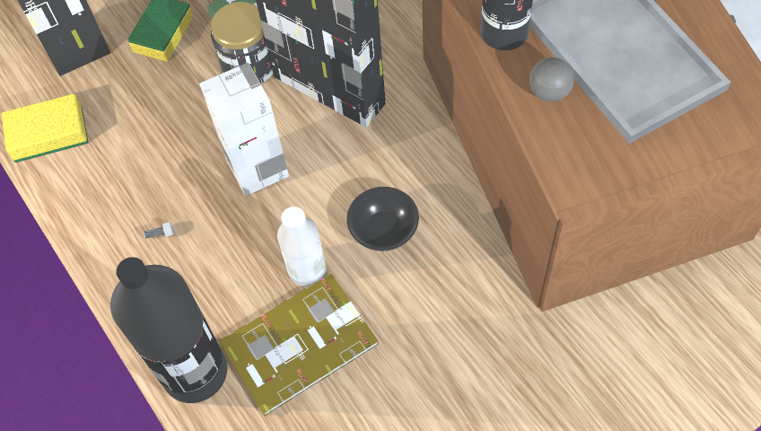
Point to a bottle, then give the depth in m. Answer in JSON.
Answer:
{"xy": [301, 247], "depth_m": 1.262}

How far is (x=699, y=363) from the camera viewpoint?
4.196 ft

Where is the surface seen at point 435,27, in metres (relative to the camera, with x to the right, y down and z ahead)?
(0.077, -0.263, 1.387)

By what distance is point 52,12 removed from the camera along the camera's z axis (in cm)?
144.4

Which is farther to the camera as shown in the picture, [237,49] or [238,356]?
[237,49]

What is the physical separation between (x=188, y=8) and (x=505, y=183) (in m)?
0.618

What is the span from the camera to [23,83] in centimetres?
154.9

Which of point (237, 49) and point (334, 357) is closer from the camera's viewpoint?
point (334, 357)

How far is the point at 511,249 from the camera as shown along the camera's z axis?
1366mm

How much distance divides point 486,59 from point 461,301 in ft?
1.082

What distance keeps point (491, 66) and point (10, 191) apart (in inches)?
57.29

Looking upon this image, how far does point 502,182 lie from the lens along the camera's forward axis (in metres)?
1.293

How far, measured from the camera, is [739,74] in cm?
119.0

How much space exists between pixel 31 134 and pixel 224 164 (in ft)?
0.945

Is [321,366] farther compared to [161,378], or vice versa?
[321,366]

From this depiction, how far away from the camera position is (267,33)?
4.692 ft

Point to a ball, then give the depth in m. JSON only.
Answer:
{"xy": [551, 79], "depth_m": 1.143}

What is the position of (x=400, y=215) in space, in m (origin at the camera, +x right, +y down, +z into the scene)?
(0.028, 0.001, 1.397)

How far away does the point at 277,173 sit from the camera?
4.672ft
